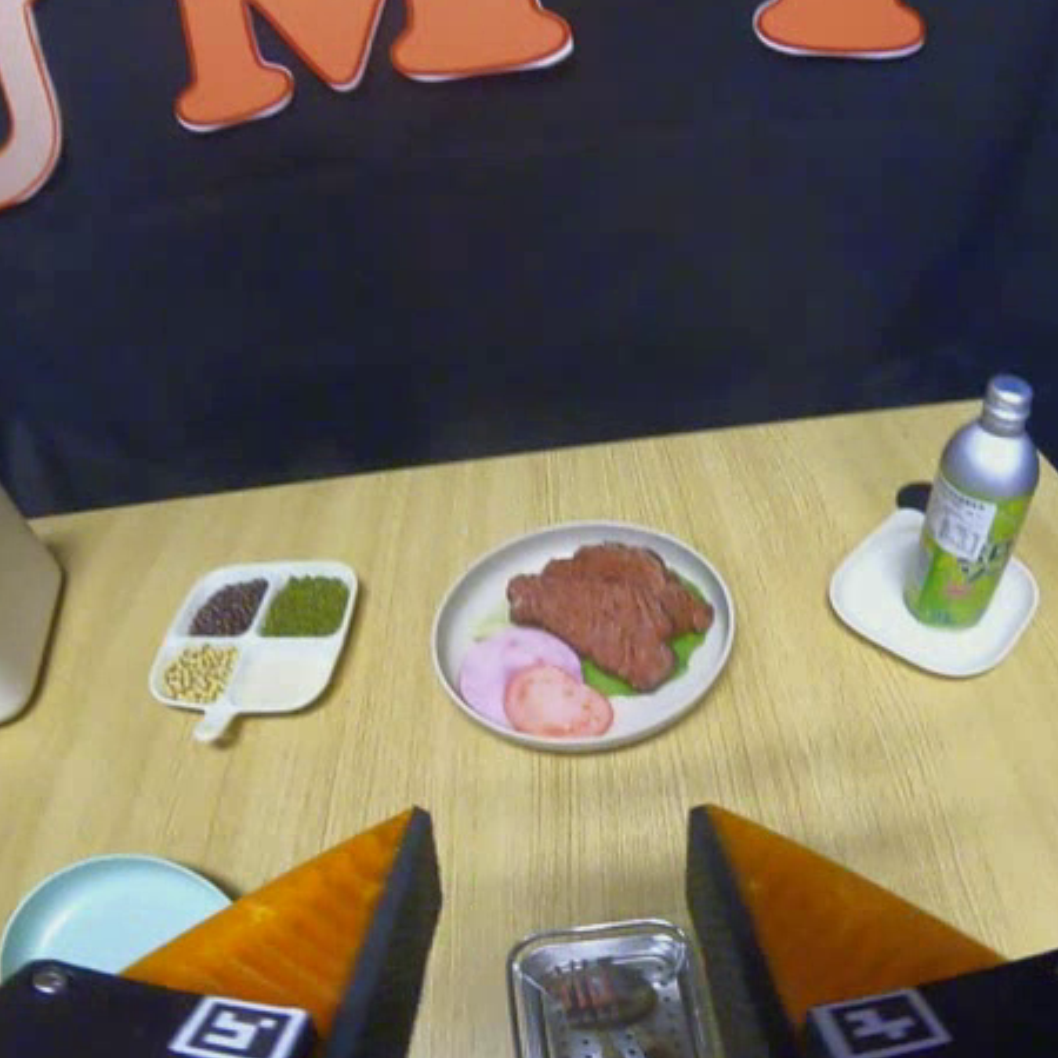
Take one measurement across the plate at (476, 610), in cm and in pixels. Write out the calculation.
True size ≈ 21.0 cm
Edge pixels: (433, 637), (732, 637)
Apparent size = 732 - 433 = 299 px
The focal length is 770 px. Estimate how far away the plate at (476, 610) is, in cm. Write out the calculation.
Depth = focal length * true size / apparent size = 770 * 21.0 / 299 = 54.1 cm
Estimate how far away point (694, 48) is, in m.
0.50
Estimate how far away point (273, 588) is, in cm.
63.1
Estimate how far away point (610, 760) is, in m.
0.45
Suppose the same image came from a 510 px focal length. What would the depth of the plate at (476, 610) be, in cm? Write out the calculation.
Depth = focal length * true size / apparent size = 510 * 21.0 / 299 = 35.8 cm
